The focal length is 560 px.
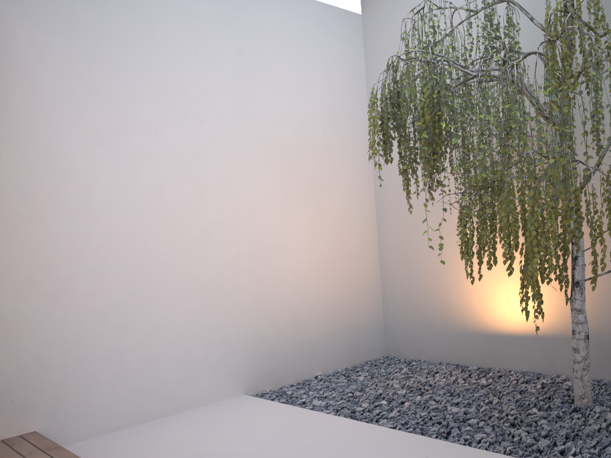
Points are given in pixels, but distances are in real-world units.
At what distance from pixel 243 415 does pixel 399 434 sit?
1266 mm

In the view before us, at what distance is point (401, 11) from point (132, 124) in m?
2.41

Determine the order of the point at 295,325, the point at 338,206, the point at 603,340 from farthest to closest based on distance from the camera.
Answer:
the point at 338,206 > the point at 295,325 > the point at 603,340

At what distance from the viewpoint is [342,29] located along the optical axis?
5.29m

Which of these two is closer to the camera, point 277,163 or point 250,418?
point 250,418

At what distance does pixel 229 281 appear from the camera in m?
4.49

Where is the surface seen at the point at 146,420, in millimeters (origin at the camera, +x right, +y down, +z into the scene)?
(-1009, 1295, 4080)

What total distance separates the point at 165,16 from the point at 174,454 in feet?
9.61

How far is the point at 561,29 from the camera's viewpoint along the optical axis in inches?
97.4

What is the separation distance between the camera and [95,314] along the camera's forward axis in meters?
3.97

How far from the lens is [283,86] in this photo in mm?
4889

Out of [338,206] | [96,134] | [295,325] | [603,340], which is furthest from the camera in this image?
[338,206]

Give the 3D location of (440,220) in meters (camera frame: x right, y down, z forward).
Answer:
(1.12, -0.08, 4.71)

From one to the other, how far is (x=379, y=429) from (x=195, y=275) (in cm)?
186

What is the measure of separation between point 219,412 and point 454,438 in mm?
1813

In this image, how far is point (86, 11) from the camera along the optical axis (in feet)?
13.5

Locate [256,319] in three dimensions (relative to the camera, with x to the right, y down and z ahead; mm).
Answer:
(-354, 714, 4591)

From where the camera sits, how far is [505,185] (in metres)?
2.42

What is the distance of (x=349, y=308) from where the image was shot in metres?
5.11

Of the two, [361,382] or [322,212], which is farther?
[322,212]

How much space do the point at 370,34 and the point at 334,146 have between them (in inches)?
44.4

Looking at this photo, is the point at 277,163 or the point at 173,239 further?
the point at 277,163

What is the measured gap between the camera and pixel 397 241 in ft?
16.9
